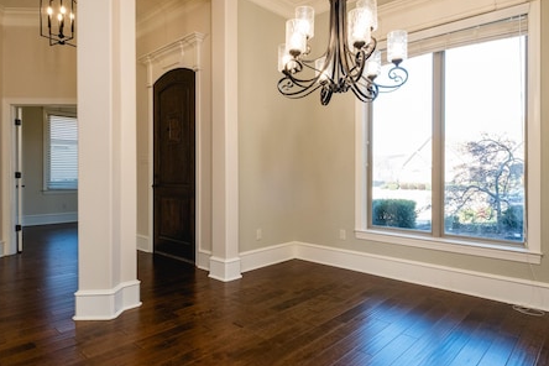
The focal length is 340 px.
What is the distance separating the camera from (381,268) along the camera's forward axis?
3.65 m

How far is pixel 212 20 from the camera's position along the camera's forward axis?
12.4ft

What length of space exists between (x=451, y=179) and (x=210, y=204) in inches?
103

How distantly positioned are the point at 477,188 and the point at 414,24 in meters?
1.76

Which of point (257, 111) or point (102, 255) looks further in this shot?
point (257, 111)

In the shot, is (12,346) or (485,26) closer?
(12,346)

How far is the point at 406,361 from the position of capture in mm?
1993

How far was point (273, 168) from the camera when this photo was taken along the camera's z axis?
4180 millimetres

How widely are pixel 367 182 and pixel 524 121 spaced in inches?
64.1

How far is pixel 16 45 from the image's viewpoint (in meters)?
4.86

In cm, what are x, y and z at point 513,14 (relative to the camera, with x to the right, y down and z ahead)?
(206, -145, 275)

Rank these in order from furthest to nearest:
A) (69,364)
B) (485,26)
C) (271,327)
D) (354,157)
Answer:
(354,157) → (485,26) → (271,327) → (69,364)

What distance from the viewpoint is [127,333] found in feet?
7.98

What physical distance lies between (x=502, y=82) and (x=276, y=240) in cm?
294

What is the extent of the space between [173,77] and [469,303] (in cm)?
422

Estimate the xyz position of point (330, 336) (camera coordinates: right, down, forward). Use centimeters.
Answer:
(40, 106, 232)

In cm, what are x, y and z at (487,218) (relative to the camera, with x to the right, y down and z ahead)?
(201, 33, 304)

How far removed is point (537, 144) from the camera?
266cm

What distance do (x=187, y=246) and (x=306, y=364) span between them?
267cm

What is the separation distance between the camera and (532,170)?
2684 millimetres

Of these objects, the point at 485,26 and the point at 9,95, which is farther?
the point at 9,95

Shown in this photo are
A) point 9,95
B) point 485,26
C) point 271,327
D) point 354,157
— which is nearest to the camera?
point 271,327

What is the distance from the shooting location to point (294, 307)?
9.33 feet
